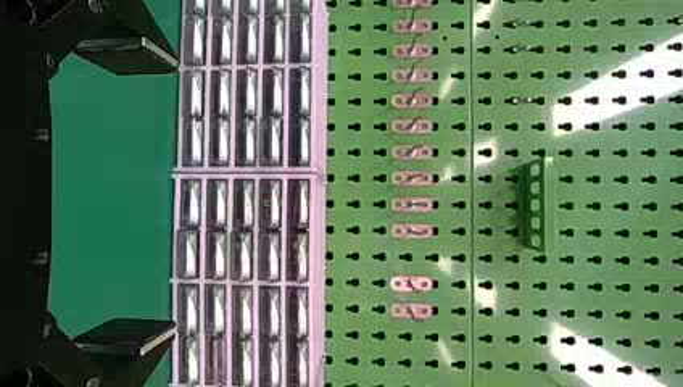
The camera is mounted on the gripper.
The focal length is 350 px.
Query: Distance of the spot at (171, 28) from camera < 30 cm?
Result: no
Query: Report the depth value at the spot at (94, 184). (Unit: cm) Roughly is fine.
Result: 38 cm from the camera.
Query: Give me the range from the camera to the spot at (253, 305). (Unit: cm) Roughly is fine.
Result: Close to 52 cm.
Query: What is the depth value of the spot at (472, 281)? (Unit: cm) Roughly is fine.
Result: Close to 65 cm.
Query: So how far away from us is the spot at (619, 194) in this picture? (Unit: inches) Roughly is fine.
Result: The camera is 25 in from the spot at (619, 194).
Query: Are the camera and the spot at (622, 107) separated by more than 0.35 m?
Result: yes
